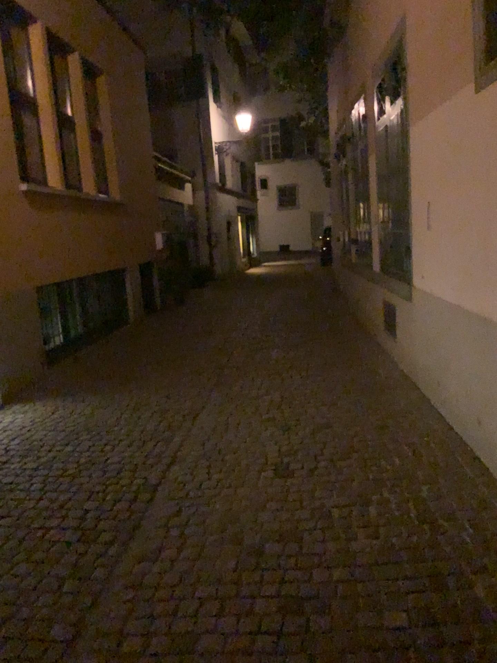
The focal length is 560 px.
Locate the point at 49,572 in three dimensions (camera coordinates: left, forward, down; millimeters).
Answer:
(932, 2625, 1166)

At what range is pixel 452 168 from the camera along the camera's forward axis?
132 inches

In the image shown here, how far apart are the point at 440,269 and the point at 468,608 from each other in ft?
7.26

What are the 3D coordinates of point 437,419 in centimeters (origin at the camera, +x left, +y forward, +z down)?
(-138, 404, 69)

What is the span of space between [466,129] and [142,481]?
2.83 meters

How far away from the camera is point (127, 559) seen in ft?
8.80

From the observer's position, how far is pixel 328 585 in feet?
7.64

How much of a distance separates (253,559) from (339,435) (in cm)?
153

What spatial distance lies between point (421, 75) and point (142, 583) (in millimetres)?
3661

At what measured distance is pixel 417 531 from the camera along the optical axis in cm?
266

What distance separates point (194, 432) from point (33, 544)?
1601 millimetres

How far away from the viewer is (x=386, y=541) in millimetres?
2596

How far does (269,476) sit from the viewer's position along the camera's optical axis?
3.42 metres

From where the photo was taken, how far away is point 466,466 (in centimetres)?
326

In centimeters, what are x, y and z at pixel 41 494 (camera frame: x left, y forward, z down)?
(125, 338, 103)

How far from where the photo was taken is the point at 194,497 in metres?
3.24

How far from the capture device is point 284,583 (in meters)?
2.38

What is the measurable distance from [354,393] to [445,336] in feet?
3.92
